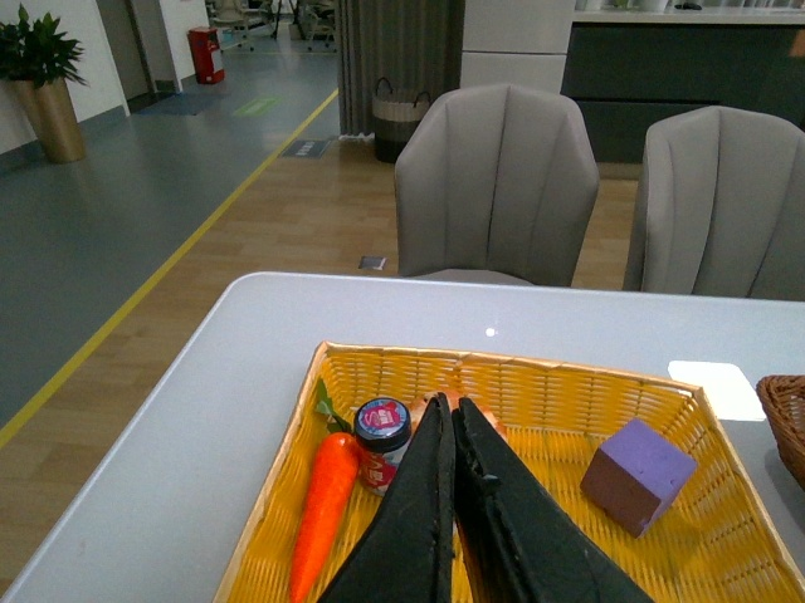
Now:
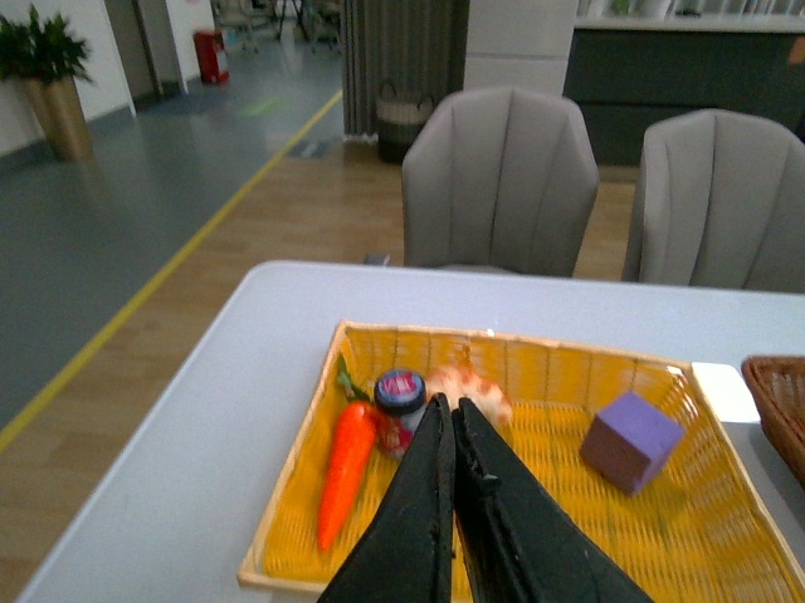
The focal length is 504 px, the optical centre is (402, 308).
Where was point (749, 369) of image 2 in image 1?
[765, 391]
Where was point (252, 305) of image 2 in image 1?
[232, 319]
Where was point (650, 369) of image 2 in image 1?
[658, 392]
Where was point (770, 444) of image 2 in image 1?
[788, 472]
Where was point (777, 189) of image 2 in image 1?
[787, 188]
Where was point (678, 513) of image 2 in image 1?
[691, 556]
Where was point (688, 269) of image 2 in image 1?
[693, 273]
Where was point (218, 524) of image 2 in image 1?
[183, 570]
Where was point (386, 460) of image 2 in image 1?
[370, 496]
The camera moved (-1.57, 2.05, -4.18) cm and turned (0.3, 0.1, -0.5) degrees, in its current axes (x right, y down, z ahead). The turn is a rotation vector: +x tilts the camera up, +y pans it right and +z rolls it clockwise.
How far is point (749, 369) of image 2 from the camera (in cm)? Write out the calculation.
Match in image 1: (765, 391)
Lens distortion: small
Without the rotation = (765, 391) rotated by (-0.3, -0.1, 0.5) degrees = (763, 397)
Shift in y = 397 - 369 = 28 px
Pixels from centre = 397 - 308 = 89 px
Depth = (focal length × move down - pixels from centre × move ahead) / shift = (504 × 2.05 - 89 × (-4.18)) / 28 = (1033.2 - (-372.02)) / 28 = 1405.22 / 28 = 50.2 cm
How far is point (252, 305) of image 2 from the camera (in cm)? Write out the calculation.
Match in image 1: (232, 319)
Lens distortion: small
Without the rotation = (232, 319) rotated by (-0.3, -0.1, 0.5) degrees = (231, 320)
Shift in x = 231 - 252 = -21 px
Pixels from centre = 231 - 402 = -171 px
Depth = (focal length × move right - pixels from centre × move ahead) / shift = (504 × (-1.57) - (-171) × (-4.18)) / (-21) = (-791.28 - 714.78) / (-21) = -1506.06 / (-21) = 71.7 cm
